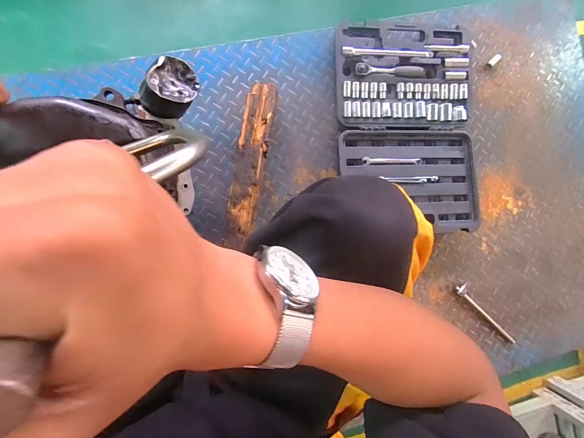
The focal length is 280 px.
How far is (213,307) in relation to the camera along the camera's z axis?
0.12m

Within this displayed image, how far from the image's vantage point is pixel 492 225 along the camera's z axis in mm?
834

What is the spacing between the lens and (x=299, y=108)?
0.75 metres

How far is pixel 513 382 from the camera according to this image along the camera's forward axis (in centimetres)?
164.0

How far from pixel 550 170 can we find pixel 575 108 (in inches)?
7.40

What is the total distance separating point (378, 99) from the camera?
73.5cm

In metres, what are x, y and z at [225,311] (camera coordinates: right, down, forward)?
(-0.029, 0.039, 0.121)

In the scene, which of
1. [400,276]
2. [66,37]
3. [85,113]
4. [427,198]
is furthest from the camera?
[66,37]

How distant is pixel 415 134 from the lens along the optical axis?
2.471ft

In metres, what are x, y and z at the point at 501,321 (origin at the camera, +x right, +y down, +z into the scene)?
(0.610, 0.297, 0.839)

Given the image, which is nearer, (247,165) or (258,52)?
(247,165)

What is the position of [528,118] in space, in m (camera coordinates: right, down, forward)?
(0.711, -0.303, 0.848)

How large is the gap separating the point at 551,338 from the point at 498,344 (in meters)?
0.17

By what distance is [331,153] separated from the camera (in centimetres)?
75.3

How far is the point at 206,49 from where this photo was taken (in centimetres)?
69.7

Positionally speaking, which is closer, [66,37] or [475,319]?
[475,319]

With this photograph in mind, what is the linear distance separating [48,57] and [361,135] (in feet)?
5.66

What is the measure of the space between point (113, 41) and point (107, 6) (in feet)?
0.53

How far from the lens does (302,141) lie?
0.75 metres

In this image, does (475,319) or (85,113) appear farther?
(475,319)

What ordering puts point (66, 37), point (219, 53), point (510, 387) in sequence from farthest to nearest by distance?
point (510, 387) → point (66, 37) → point (219, 53)

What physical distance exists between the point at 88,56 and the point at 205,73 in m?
1.27

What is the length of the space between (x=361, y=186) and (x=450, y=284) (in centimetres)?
72.0
